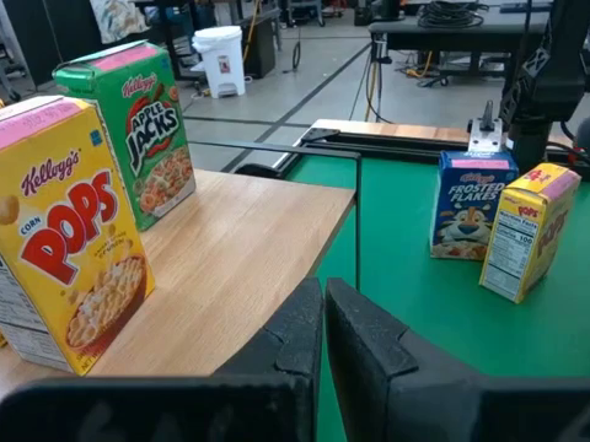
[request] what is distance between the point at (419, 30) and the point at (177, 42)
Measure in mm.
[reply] The distance is about 4128 mm.
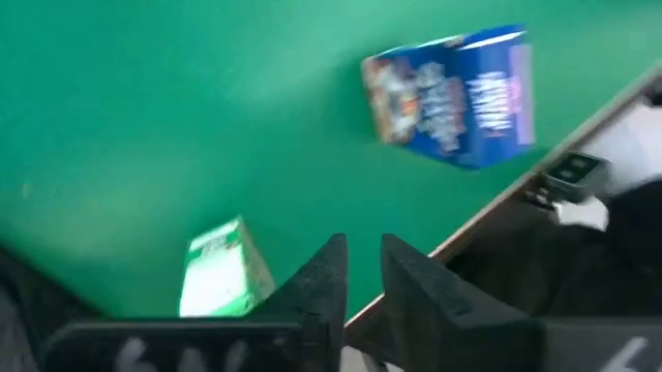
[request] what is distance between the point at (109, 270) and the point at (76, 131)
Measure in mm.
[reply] The distance is about 106 mm.
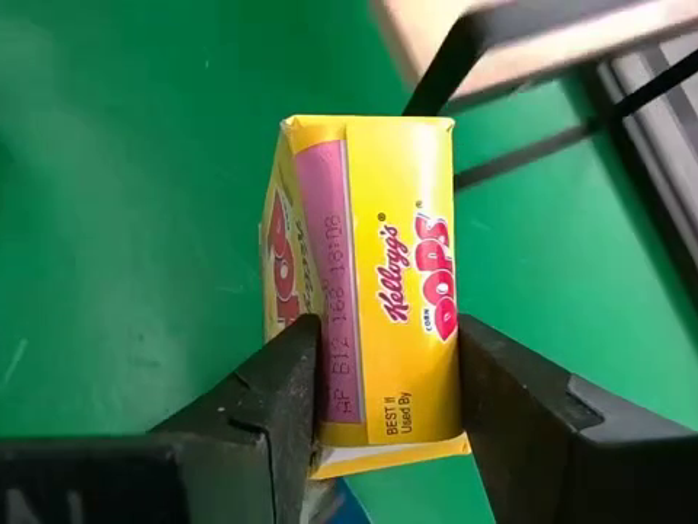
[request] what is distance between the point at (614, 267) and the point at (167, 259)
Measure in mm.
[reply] The distance is about 279 mm.
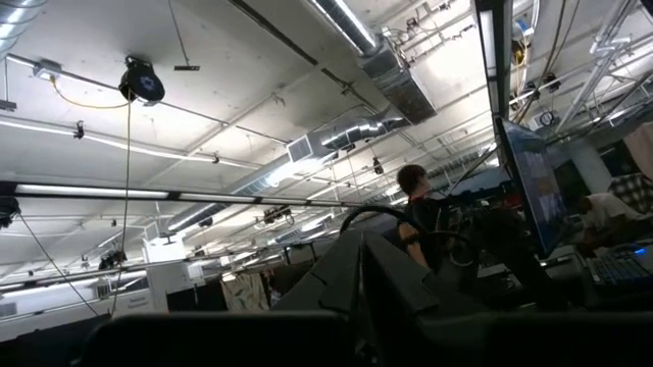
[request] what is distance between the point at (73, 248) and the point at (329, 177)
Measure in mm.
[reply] The distance is about 3979 mm.
